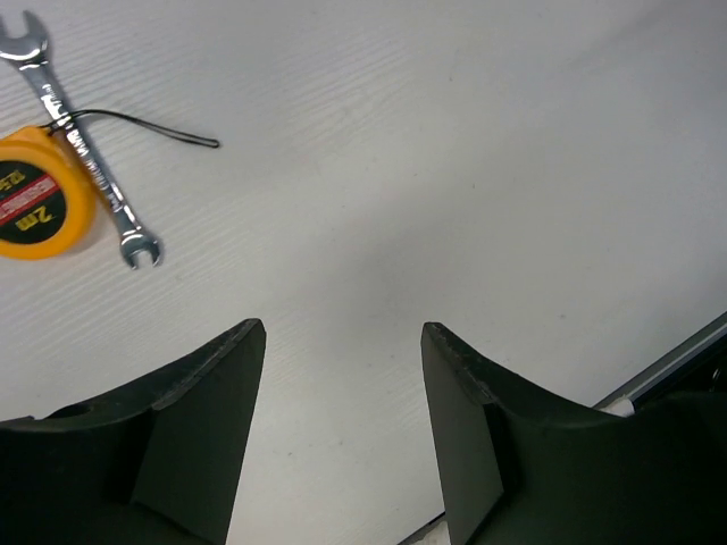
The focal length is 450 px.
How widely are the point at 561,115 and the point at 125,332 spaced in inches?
12.27

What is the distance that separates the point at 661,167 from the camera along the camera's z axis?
0.34m

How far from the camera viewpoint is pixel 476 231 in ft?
0.99

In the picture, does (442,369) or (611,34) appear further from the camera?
(611,34)

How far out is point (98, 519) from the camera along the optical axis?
62mm

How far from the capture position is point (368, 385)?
304mm

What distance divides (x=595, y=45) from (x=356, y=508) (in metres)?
0.37

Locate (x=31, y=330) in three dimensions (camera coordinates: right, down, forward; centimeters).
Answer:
(-17.7, 2.8, 23.7)

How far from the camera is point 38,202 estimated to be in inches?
8.19

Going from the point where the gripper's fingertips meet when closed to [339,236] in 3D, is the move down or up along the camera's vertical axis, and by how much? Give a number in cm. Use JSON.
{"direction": "up", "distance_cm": 4.4}

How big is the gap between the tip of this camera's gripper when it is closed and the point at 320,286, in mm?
132

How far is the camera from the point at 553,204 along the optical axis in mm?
316

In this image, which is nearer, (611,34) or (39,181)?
(39,181)

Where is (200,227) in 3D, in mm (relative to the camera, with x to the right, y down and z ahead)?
(-90, -30, 251)

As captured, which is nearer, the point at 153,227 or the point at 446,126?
the point at 153,227

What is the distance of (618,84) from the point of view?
31.1 centimetres

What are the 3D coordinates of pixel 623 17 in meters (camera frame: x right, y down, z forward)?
(0.181, -0.180, 0.300)

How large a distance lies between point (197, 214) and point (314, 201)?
2.65 inches

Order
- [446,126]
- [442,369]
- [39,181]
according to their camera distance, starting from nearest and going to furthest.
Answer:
[442,369], [39,181], [446,126]

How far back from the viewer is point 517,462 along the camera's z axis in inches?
2.48

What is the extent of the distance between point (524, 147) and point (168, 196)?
228 millimetres

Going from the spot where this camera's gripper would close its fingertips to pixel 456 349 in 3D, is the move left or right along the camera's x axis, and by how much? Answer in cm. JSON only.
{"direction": "right", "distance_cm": 3.0}

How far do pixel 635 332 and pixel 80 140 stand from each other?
41.5 centimetres

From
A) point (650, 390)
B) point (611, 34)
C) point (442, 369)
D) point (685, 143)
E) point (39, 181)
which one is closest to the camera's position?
point (442, 369)

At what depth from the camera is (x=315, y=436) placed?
30.0cm

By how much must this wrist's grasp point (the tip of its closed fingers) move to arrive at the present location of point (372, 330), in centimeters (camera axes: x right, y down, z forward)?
(1.4, 1.7, 14.6)

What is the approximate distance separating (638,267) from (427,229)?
0.624ft
